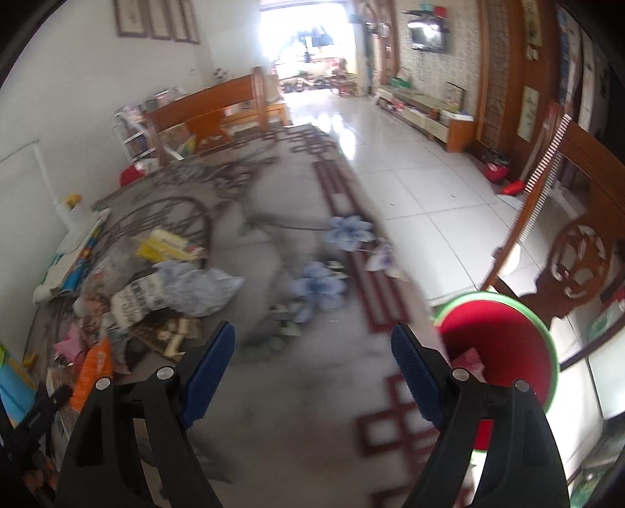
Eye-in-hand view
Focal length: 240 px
From the surface at (241, 256), how far is the surface at (450, 206)?
1.594 m
Depth difference? the tiled floor at (410, 176) vs. the surface at (450, 206).
0.289 m
Need the closer of the red bin at (504, 344) and the patterned tablecloth at (304, 390) to the camera.
the patterned tablecloth
Which one's further back, the surface at (326, 397) or the surface at (179, 120)?
the surface at (179, 120)
How do the surface at (181, 201) and the surface at (181, 103) compare, which is closer to the camera?
the surface at (181, 201)
Determine whether the surface at (241, 256) is positioned farther from the camera than the surface at (300, 455).
yep
